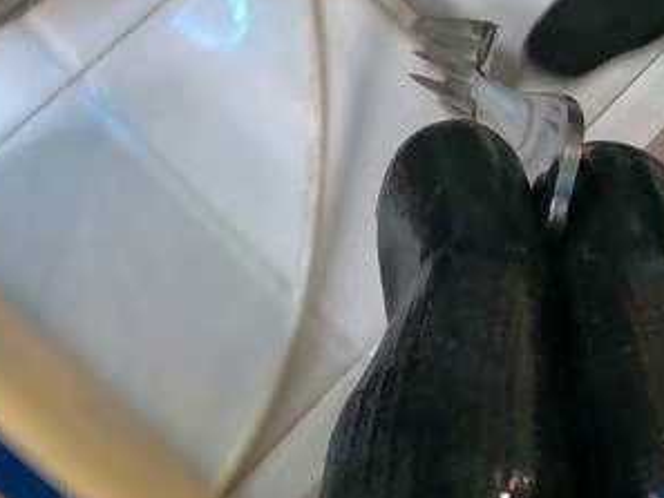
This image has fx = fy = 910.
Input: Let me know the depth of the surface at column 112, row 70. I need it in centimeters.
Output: Around 55.1 cm
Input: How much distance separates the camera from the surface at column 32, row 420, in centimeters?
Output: Around 39.3 cm
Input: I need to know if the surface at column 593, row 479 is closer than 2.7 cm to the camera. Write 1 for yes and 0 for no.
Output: 0
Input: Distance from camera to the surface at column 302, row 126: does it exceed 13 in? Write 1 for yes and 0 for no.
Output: 1
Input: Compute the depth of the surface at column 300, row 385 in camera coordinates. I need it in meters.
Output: Around 0.560 m
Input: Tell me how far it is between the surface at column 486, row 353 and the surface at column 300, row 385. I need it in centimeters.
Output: Around 50.2 cm
